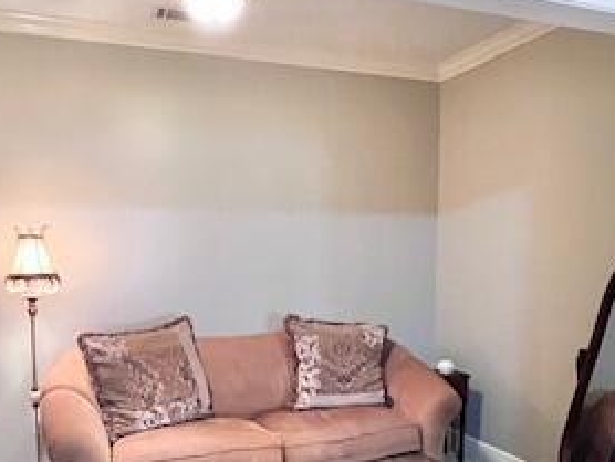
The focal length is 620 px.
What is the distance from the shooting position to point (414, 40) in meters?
3.97

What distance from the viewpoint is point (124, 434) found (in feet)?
9.36

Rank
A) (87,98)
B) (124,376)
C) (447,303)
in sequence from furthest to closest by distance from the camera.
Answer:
(447,303) → (87,98) → (124,376)

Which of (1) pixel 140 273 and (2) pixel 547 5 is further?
(1) pixel 140 273

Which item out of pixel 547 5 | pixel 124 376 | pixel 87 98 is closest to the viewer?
pixel 547 5

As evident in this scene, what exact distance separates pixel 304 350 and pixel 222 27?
6.24 feet

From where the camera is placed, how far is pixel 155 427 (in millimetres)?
2957

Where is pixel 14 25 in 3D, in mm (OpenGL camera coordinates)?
(-1565, 1065, -3447)

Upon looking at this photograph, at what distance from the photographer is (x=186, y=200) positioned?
12.4ft

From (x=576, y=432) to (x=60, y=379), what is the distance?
2.48 m

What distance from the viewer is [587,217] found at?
3340 mm

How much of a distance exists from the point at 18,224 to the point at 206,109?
128cm

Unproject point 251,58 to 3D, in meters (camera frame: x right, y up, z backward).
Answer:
(-0.35, 1.02, -3.98)

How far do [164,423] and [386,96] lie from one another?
8.60ft

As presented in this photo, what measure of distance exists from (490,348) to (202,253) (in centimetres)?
193

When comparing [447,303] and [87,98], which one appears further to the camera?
[447,303]

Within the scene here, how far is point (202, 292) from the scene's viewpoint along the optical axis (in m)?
3.80

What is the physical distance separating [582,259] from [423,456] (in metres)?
1.34

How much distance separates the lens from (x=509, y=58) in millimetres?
3923

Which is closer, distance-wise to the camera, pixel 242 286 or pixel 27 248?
pixel 27 248

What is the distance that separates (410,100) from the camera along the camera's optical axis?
14.6ft

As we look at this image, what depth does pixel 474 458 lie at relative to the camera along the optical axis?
3950mm

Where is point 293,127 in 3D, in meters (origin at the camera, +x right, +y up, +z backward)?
(-0.10, 0.63, -4.09)
